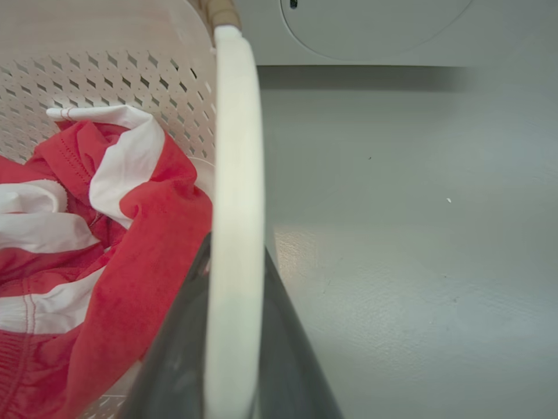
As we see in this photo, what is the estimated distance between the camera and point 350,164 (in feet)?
0.768

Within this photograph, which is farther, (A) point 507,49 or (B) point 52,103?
(A) point 507,49

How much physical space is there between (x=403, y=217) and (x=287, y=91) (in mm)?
140

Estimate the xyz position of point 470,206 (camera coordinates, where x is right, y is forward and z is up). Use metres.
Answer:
(0.136, 0.220, 0.002)

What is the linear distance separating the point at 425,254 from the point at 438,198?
1.71 inches

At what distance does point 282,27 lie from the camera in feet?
0.733

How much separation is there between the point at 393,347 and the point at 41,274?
223 mm

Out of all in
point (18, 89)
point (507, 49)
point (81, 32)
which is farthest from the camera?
point (507, 49)

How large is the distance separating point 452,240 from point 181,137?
20.0 cm

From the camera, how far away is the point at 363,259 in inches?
8.33

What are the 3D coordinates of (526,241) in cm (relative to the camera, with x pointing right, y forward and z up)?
(16.9, 21.0, -2.2)

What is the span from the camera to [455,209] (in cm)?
22.0

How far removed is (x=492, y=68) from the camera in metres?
0.253

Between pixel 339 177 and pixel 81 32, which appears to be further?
pixel 339 177

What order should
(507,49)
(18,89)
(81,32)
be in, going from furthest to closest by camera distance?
(507,49)
(18,89)
(81,32)

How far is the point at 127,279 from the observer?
0.465 feet

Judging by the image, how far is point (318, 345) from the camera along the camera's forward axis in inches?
7.63

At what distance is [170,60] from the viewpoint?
160 mm

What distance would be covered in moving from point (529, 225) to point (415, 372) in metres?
0.129

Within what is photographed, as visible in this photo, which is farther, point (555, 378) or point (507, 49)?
point (507, 49)

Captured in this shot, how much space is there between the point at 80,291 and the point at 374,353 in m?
0.187

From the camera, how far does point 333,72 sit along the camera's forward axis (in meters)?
0.259

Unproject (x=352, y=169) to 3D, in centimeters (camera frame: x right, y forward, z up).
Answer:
(5.6, 23.3, 3.1)
